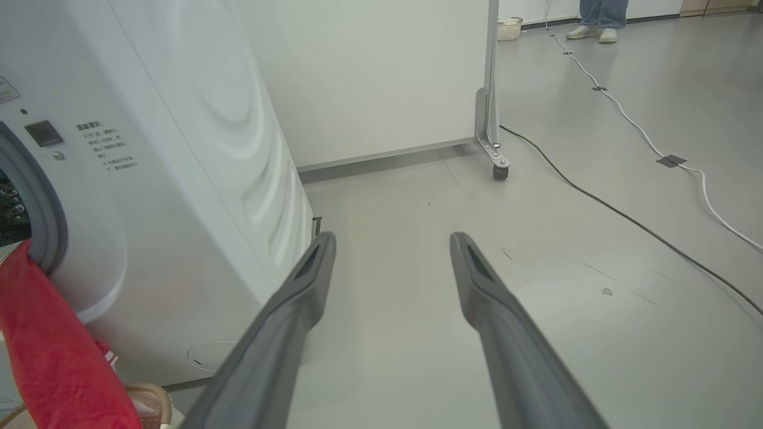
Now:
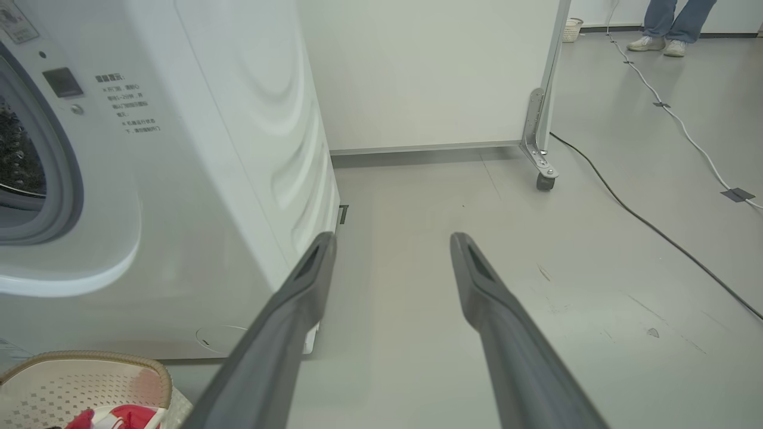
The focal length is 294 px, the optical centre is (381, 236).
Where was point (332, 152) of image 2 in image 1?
[299, 169]
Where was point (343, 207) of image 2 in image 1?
[317, 219]
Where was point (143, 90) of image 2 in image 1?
[120, 133]
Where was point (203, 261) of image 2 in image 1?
[188, 280]
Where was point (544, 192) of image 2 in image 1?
[501, 182]
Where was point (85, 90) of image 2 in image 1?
[65, 138]
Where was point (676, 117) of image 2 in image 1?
[612, 98]
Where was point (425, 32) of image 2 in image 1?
[372, 48]
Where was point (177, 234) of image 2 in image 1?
[161, 258]
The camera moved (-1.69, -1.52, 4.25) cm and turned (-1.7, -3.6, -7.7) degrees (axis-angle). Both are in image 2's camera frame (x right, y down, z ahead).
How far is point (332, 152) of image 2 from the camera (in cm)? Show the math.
Same point in image 1: (299, 169)
Lens distortion: small
With the camera's turn undone = (299, 169) rotated by (1.7, 3.6, 7.7) degrees = (328, 152)
Shift in x = 328 − 332 = -4 px, too small to triangulate
Estimated depth ≈ 93.1 cm
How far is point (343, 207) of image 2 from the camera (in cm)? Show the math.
Same point in image 1: (317, 219)
Lens distortion: small
With the camera's turn undone = (317, 219) rotated by (1.7, 3.6, 7.7) degrees = (339, 203)
Shift in x = 339 − 343 = -4 px, too small to triangulate
Estimated depth ≈ 89.5 cm
